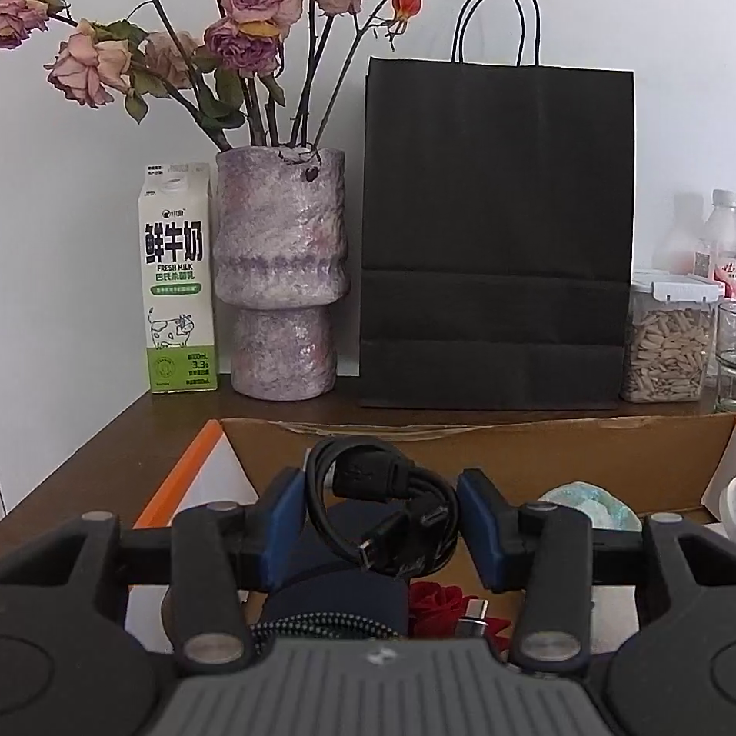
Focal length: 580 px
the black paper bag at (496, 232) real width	25.2 cm
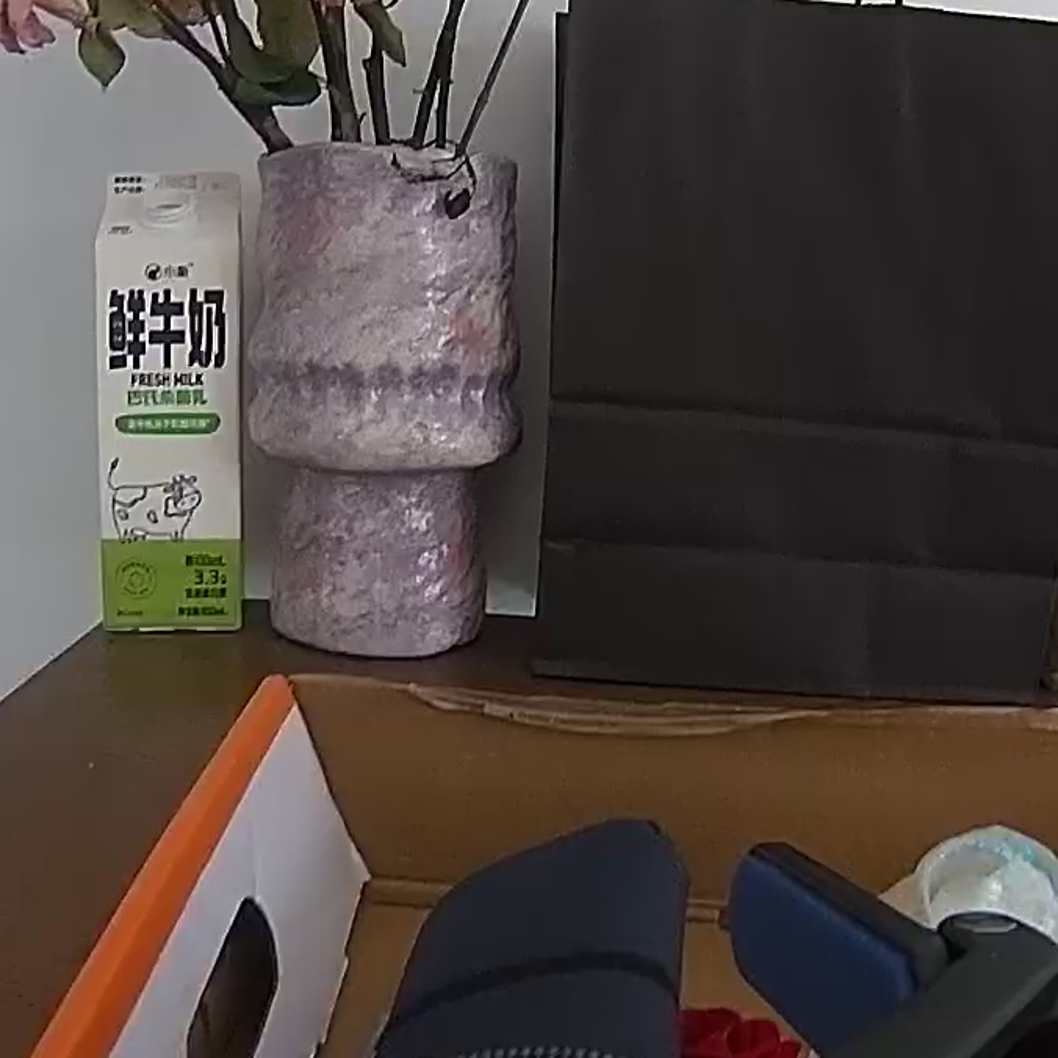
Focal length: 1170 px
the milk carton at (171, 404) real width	7.2 cm
